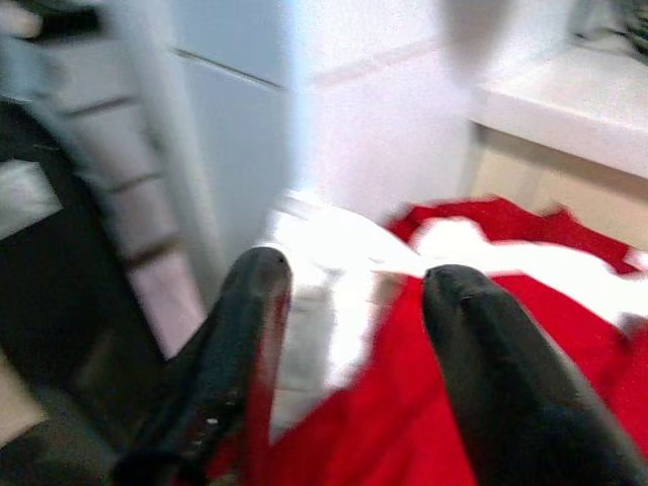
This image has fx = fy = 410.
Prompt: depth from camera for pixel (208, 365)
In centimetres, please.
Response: 6 cm.

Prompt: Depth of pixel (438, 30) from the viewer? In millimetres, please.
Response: 282 mm.

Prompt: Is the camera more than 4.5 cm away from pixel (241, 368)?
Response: Yes.

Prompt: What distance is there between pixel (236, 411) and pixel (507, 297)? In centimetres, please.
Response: 5 cm.

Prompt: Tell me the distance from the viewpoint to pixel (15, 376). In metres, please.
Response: 0.37 m.

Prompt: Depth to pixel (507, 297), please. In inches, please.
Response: 3 in.

